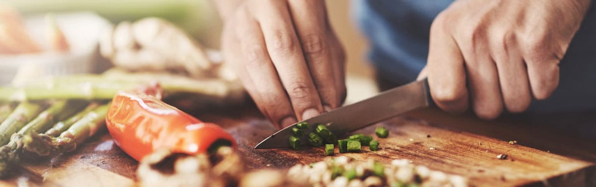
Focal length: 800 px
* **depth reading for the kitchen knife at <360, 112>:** 761 mm
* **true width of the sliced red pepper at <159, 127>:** 59 mm
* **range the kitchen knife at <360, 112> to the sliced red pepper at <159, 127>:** 198 mm
